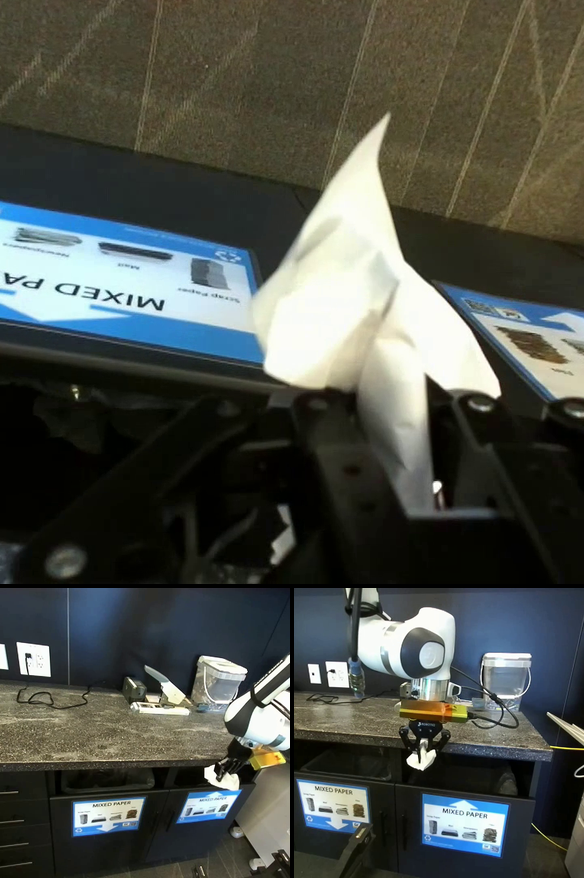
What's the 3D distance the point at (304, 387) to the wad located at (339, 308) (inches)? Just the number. 0.9
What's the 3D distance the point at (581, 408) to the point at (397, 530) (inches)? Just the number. 2.6
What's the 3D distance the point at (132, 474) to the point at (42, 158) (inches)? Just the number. 26.0
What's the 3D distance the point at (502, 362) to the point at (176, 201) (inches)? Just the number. 14.9
